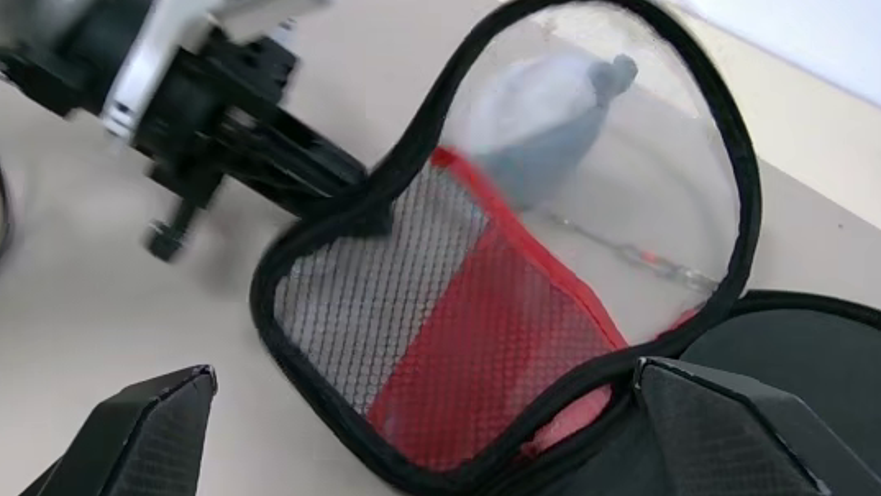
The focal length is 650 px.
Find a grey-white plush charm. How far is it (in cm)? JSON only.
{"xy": [550, 114], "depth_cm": 29.8}
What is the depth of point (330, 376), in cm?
24.9
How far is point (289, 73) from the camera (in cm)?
23.9
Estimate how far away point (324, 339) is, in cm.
25.7
